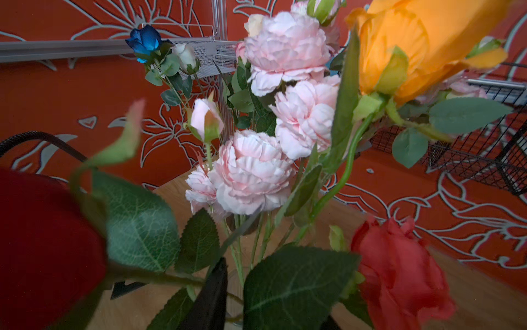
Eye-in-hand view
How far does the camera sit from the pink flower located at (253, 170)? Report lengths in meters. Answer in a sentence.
From the viewpoint of this photo, the pink flower located at (253, 170) is 0.137m away.

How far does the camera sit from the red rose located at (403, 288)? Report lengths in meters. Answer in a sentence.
From the viewpoint of this photo, the red rose located at (403, 288) is 0.116m away.

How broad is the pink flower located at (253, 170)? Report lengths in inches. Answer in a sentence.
The pink flower located at (253, 170) is roughly 2.4in across.

